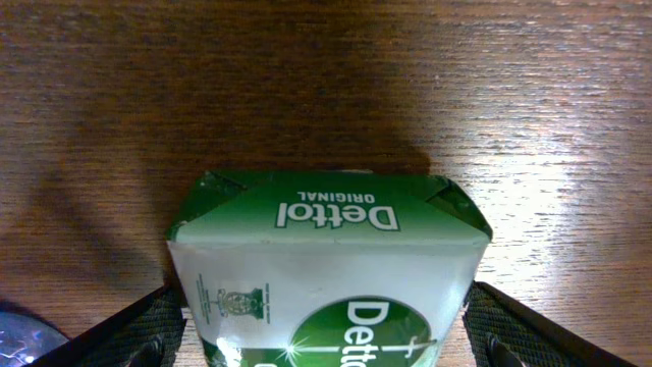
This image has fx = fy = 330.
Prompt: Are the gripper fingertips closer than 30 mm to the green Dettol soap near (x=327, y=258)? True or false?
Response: false

